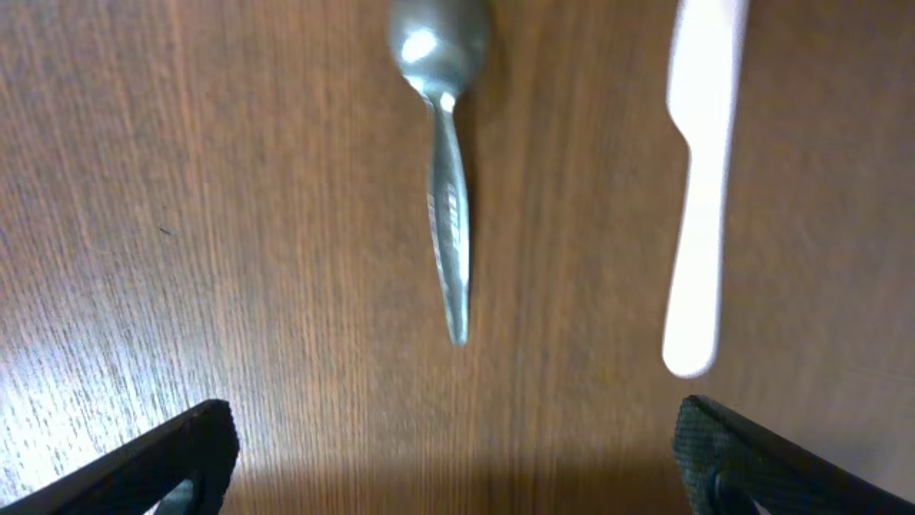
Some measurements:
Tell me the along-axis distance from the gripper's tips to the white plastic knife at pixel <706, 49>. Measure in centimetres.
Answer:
10.3 centimetres
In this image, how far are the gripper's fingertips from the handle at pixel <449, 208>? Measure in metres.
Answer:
0.083 metres
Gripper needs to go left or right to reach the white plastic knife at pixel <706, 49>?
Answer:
right
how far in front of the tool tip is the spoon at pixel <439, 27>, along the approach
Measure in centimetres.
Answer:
7.2 centimetres
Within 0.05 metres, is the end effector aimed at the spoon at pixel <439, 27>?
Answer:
no
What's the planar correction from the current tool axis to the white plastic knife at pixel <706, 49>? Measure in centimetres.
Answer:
right by 8.6 centimetres / up by 6.7 centimetres
